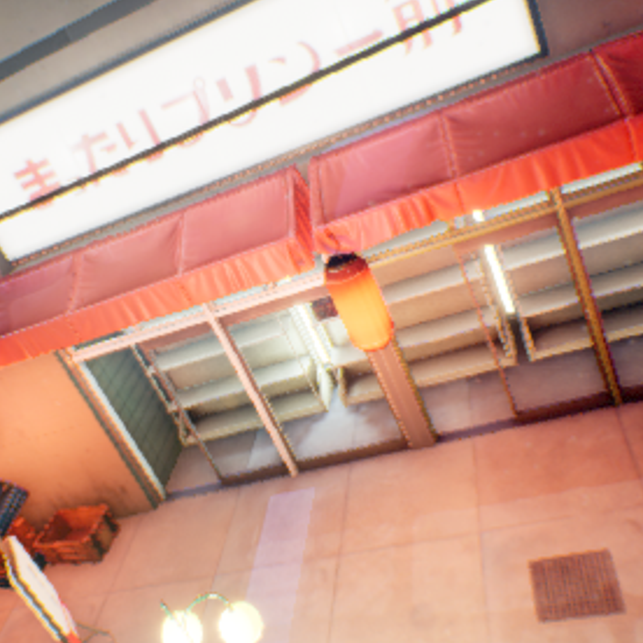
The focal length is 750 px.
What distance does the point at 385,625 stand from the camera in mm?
7081

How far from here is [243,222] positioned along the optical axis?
7114 mm

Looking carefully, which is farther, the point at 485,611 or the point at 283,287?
the point at 283,287

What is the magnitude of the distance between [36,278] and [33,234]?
61 centimetres

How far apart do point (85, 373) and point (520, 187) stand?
572cm

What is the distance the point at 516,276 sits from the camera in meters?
9.69

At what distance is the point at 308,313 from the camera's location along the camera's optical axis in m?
10.4

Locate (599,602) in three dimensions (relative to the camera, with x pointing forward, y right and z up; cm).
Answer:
(653, 226, -232)

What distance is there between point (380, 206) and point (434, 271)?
11.5 feet

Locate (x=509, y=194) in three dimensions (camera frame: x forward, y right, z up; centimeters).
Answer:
(620, 147, 103)

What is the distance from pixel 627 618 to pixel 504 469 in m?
2.14

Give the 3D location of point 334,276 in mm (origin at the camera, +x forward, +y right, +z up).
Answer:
(7040, 82, 438)

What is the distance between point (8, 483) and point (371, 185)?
6.70 meters

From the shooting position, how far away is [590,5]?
6.57 meters

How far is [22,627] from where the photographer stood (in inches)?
351

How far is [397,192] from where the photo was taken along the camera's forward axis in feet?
21.7

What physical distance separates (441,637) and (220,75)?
18.2 ft

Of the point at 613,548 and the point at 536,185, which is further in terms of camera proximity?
the point at 613,548

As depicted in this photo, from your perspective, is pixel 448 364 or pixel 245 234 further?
pixel 448 364

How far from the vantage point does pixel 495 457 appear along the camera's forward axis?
844cm

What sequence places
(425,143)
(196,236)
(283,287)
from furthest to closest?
(283,287)
(196,236)
(425,143)

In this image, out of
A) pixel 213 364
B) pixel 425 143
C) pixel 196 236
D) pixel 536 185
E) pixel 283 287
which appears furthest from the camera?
pixel 213 364

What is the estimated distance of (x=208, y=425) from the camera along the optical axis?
36.5 ft
